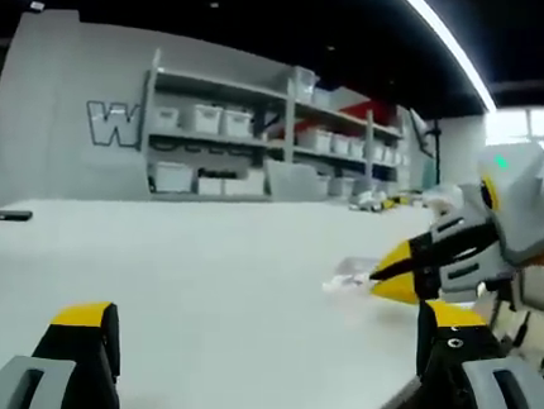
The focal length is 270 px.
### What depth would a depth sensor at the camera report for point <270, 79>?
Looks like 3.47 meters.

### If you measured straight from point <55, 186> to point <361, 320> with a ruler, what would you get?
About 2.88 meters apart.

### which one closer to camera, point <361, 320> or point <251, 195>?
The nearer one is point <361, 320>.

